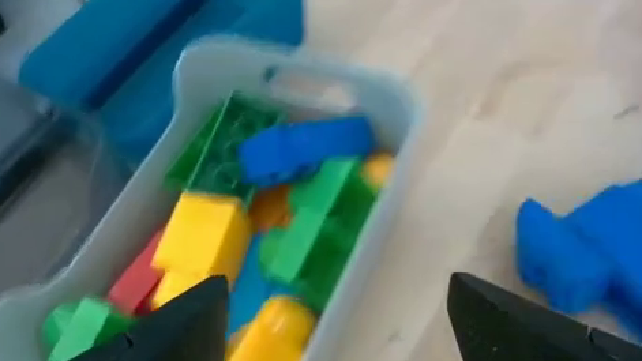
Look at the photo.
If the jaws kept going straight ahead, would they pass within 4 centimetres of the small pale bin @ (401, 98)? no
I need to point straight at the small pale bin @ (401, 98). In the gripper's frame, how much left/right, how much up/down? You'd move 3.9 centimetres to the right and 3.5 centimetres up.
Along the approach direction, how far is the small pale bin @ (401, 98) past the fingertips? Roughly 11.2 centimetres ahead of the tips.
